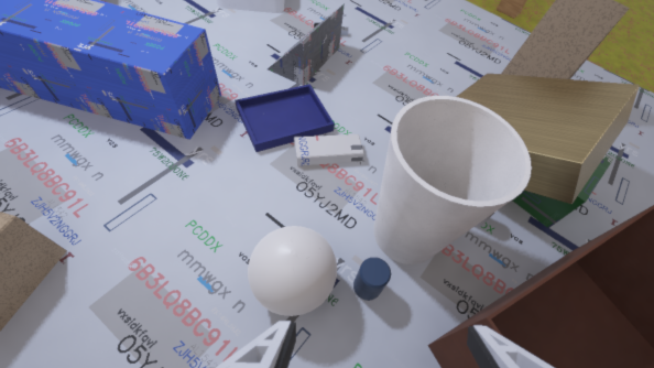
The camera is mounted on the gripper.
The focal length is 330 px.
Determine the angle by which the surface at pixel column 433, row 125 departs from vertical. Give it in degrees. approximately 6 degrees
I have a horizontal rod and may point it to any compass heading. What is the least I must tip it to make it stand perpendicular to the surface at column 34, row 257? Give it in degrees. approximately 0 degrees
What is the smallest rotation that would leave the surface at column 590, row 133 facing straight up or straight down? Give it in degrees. approximately 28 degrees
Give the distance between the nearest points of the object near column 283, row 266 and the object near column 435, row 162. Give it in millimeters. approximately 40mm
